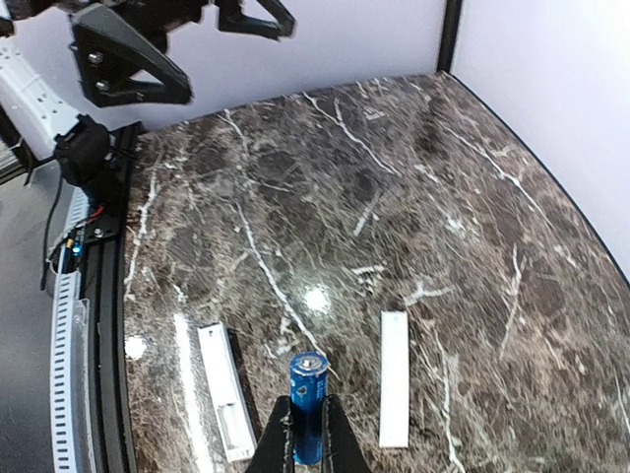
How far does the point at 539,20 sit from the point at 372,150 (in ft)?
1.300

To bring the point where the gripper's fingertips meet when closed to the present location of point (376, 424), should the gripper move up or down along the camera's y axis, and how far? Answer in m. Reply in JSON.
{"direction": "down", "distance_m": 0.137}

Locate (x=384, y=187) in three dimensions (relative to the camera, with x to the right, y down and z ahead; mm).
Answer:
(115, -72, 480)

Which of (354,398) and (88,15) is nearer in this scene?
(88,15)

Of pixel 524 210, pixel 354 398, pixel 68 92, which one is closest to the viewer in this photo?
pixel 354 398

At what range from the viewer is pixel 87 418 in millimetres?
304

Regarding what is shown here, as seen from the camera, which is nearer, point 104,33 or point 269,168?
point 104,33

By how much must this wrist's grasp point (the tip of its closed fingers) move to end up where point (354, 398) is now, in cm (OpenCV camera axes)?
(5.0, 11.4, 22.6)

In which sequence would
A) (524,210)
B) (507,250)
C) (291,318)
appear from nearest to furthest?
(291,318)
(507,250)
(524,210)

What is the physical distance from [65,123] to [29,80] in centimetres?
9.2

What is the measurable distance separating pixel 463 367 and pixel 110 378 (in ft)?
1.350

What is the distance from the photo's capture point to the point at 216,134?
582mm

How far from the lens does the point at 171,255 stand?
1.428 feet

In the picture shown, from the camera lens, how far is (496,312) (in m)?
0.357

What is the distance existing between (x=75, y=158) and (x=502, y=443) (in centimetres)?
63.6

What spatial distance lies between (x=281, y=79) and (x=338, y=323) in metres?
0.515

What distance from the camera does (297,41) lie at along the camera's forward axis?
0.594m

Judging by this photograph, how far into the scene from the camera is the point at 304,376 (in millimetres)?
83

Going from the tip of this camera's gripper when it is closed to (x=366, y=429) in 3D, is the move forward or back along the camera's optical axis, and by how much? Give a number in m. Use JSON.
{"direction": "forward", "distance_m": 0.206}

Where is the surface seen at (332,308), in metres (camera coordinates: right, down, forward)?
(0.030, 0.082, 0.380)

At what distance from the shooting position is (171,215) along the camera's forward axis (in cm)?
47.8

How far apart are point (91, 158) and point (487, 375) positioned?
1.914ft

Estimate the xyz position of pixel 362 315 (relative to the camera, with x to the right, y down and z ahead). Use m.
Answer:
(0.064, 0.089, 0.372)

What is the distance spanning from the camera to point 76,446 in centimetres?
28.4

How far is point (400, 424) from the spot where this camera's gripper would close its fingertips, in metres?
0.262

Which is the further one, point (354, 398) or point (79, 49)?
point (354, 398)

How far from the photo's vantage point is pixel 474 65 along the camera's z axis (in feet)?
2.037
